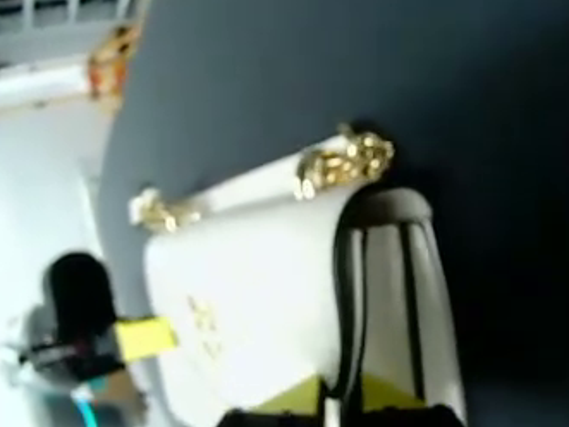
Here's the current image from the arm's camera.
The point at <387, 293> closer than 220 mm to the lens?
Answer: Yes.
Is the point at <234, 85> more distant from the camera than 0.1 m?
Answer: Yes.
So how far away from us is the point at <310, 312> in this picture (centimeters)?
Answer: 10.8 cm.
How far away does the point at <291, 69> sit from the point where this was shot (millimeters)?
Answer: 160 mm.
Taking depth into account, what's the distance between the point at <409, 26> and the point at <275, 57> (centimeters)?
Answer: 7.6 cm.
